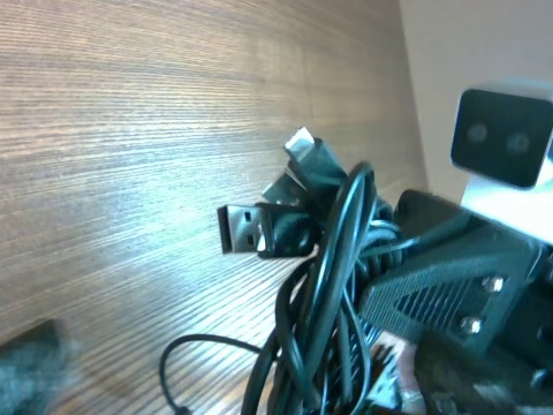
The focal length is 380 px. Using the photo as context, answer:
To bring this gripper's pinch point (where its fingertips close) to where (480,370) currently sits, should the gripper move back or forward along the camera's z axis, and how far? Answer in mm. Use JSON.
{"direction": "back", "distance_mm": 22}

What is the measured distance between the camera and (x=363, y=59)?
63.1cm

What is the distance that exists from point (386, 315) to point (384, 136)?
0.58m

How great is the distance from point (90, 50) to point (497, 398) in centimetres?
27.7

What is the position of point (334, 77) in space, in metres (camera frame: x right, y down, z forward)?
(0.081, -0.184, 0.541)

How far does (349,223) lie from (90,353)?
0.20 m

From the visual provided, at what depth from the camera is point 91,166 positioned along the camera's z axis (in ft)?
0.77

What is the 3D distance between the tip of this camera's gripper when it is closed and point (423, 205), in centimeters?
12.9

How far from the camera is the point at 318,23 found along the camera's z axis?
516 mm

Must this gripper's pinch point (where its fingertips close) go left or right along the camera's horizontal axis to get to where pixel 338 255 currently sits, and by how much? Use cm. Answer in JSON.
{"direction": "right", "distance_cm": 2.7}

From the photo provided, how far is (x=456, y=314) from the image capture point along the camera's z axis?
0.509 feet

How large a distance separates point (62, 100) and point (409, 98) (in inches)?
29.24

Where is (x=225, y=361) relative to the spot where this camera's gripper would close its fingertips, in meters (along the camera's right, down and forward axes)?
(-0.035, 0.099, 0.224)

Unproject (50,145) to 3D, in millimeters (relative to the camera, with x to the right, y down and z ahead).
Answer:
(-138, -38, 215)

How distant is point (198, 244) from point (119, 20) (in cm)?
18.0

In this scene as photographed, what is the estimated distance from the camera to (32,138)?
0.21m

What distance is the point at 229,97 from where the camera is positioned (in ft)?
1.16

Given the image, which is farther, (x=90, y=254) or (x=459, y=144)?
(x=90, y=254)

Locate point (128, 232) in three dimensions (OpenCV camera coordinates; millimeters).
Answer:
(-104, 17, 254)

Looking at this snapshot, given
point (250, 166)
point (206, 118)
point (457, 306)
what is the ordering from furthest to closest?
1. point (250, 166)
2. point (206, 118)
3. point (457, 306)

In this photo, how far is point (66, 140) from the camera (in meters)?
0.22

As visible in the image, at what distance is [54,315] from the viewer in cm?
20.9

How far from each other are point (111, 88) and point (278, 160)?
199 millimetres

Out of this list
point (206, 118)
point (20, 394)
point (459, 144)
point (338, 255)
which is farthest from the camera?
point (206, 118)

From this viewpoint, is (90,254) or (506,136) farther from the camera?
(90,254)

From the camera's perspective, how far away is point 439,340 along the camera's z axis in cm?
8.6

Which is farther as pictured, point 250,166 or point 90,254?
point 250,166
